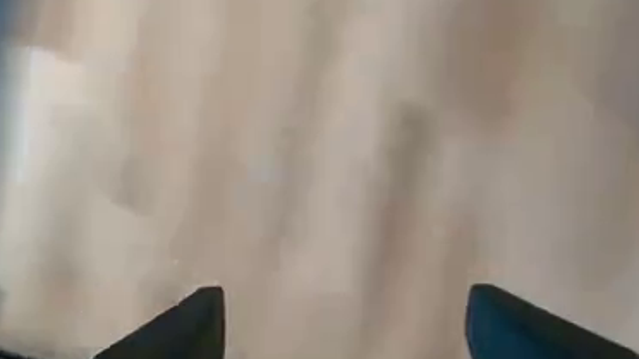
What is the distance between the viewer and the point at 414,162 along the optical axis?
0.323m

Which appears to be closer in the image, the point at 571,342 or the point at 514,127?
the point at 571,342

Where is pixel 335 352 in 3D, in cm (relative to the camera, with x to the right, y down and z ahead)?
(0.9, 10.2, 32.2)

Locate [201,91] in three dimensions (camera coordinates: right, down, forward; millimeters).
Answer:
(-70, -52, 337)

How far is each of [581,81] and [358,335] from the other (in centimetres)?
18.9

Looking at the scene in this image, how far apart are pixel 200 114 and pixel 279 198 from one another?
69 mm

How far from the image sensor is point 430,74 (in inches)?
12.79

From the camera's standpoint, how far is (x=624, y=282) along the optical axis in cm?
30.9

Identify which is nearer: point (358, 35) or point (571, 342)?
point (571, 342)

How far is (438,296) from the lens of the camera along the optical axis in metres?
0.318

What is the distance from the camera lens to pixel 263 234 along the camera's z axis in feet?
1.080

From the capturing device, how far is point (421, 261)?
32.0 centimetres

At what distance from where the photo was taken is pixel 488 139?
0.320 metres

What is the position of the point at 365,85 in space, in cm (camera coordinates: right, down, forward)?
(2.6, -5.4, 32.8)

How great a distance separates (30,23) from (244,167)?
0.544 feet

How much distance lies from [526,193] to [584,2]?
10.9cm

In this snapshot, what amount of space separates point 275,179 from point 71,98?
0.138 meters

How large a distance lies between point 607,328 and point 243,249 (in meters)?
0.209

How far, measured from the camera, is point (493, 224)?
1.041 feet

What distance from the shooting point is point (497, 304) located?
9.5cm
